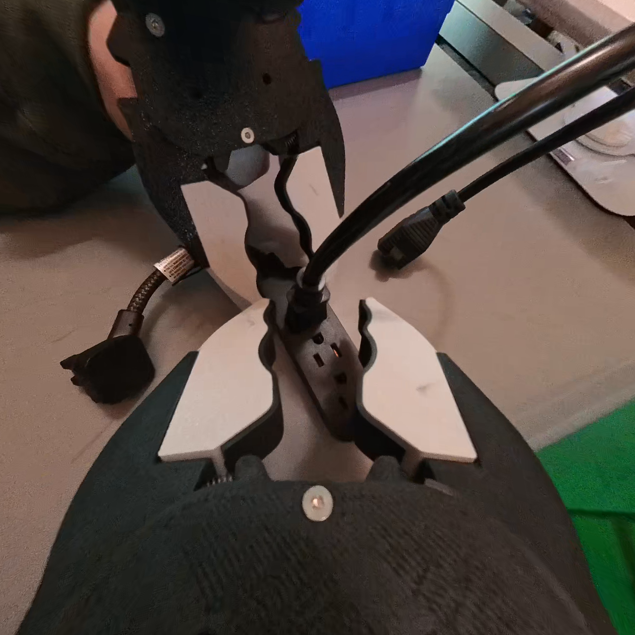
Q: Depth of the smooth beige table at (x=481, y=326) from the viewer? Roughly is fine.
A: 210 mm
Q: Measure how far the blue bin at (x=371, y=37) and the power strip at (x=329, y=371) are from each other. Roughly is fine.
A: 357 mm
Q: Work out how far the green bin at (x=591, y=498) is from the camera's viewpoint. Roughly is fine.
A: 150 mm
Q: Could you estimate how much farther the blue bin at (x=371, y=37) is from the camera than the power strip at (x=329, y=371)? Roughly is fine.
A: 121 mm
Q: How far away from the viewer does the ribbed connector at (x=408, y=233) sit? Roughly is fine.
A: 198 mm
